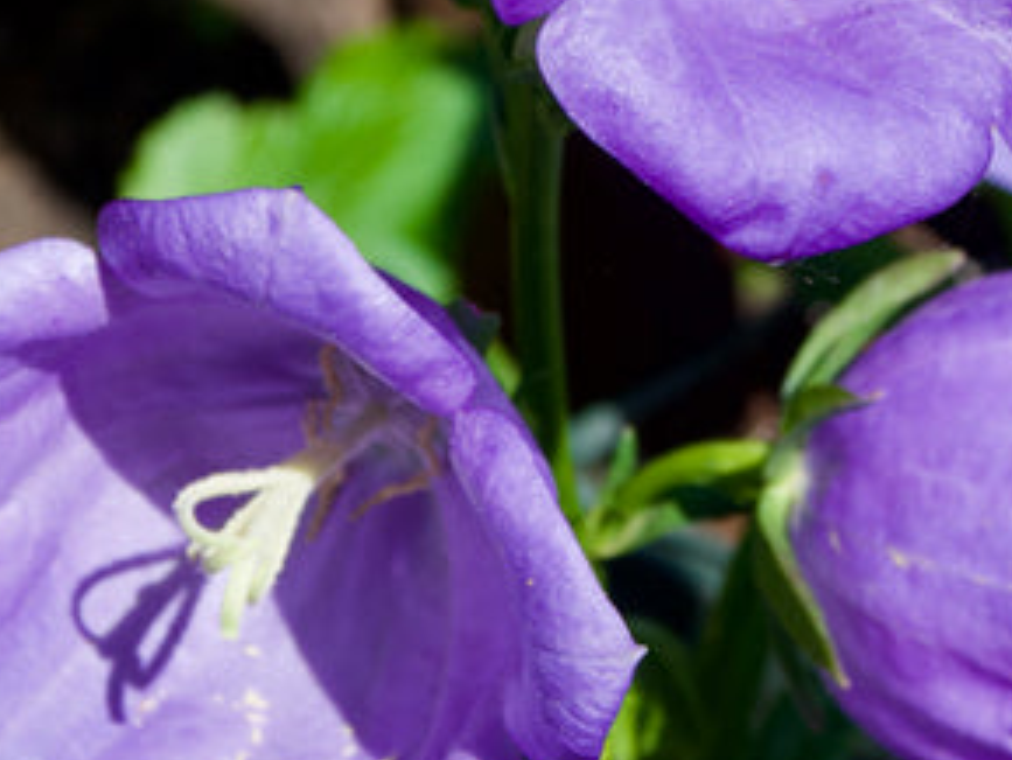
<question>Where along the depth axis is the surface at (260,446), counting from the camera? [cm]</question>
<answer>Roughly 20.6 cm.</answer>
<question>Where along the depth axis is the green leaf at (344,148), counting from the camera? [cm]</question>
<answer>Roughly 29.0 cm.</answer>
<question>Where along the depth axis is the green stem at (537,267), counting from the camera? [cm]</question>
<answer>Roughly 20.3 cm.</answer>
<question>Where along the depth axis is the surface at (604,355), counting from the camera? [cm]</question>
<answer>Roughly 33.3 cm.</answer>
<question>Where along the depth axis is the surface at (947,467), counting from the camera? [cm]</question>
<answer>Roughly 20.9 cm.</answer>
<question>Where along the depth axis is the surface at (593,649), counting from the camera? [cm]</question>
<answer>Roughly 17.8 cm.</answer>
